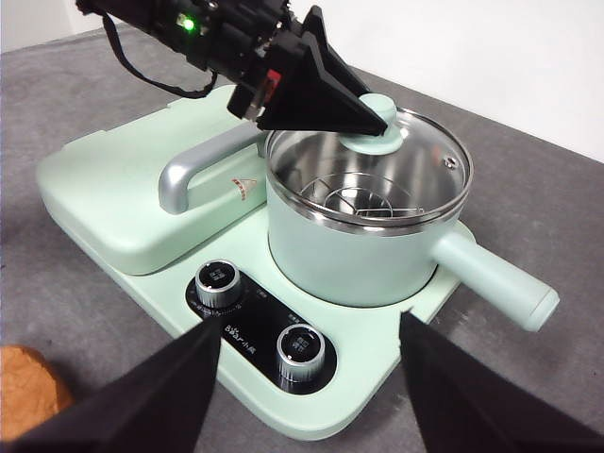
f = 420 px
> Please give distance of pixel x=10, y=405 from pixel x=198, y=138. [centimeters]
27.0 centimeters
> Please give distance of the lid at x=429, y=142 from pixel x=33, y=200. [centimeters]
43.3 centimeters
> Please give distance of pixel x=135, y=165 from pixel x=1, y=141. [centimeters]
30.6 centimeters
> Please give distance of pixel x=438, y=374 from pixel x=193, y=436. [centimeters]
5.9 centimeters
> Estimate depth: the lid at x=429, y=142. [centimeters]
34.7 centimeters
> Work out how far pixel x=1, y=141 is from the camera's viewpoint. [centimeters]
56.3 centimeters
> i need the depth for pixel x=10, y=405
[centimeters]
27.4 centimeters
